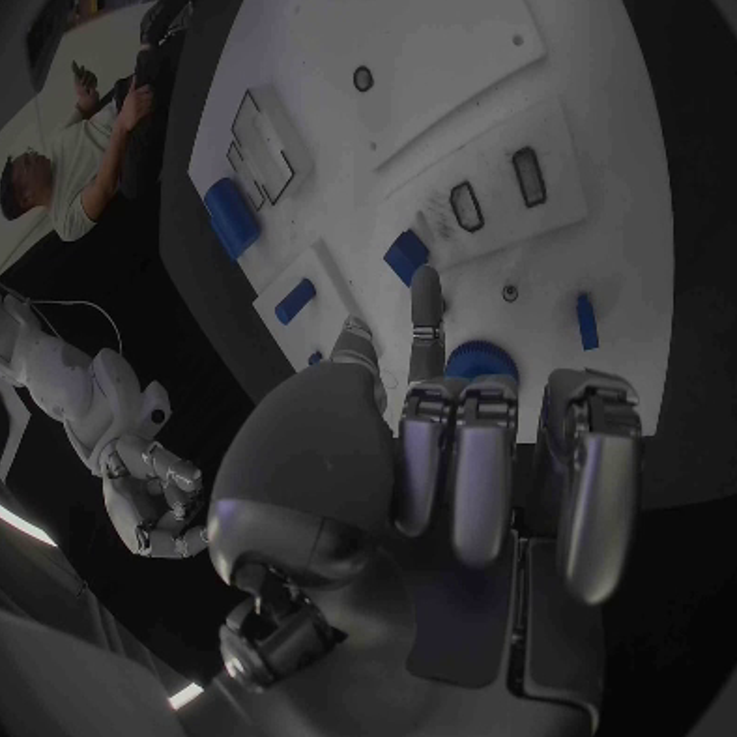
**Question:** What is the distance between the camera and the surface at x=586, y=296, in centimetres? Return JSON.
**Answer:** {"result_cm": 12}

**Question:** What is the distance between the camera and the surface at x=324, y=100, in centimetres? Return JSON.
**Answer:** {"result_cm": 13}

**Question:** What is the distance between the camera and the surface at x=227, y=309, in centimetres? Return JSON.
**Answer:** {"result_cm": 41}

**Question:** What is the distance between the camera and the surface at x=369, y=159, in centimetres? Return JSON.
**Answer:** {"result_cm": 14}

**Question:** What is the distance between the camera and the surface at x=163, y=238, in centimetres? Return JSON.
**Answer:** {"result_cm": 41}

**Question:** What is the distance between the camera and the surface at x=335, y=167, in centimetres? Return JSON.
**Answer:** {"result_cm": 16}

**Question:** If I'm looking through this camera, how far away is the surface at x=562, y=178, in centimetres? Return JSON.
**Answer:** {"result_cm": 9}

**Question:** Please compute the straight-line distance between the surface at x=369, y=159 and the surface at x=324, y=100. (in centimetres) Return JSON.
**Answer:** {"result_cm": 5}

